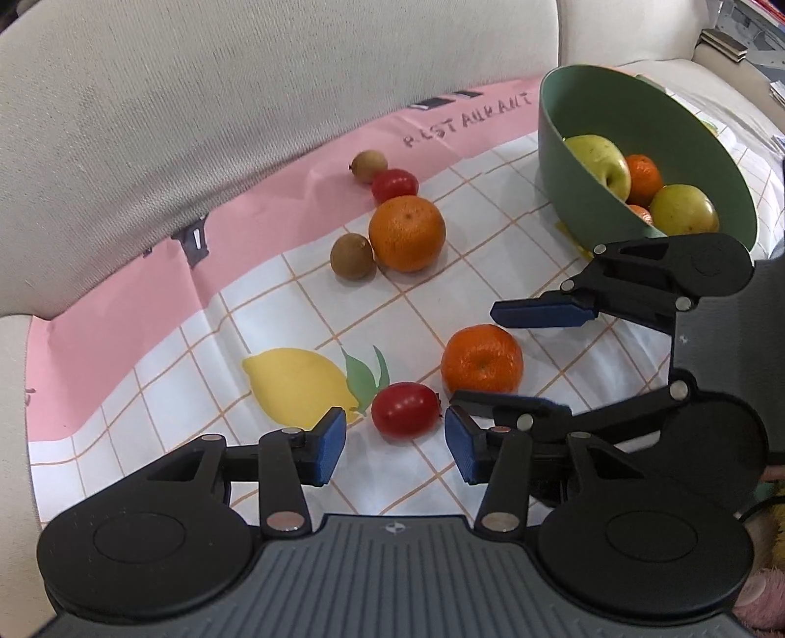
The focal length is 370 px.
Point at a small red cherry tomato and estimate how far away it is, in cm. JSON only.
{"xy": [405, 410], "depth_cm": 17.2}
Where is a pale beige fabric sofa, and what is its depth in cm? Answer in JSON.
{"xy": [245, 123], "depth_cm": 26.2}
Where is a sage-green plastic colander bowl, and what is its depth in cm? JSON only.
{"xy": [564, 184], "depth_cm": 19.5}
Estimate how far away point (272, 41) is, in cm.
22.7
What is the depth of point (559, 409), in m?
0.125
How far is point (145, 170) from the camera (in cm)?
23.4
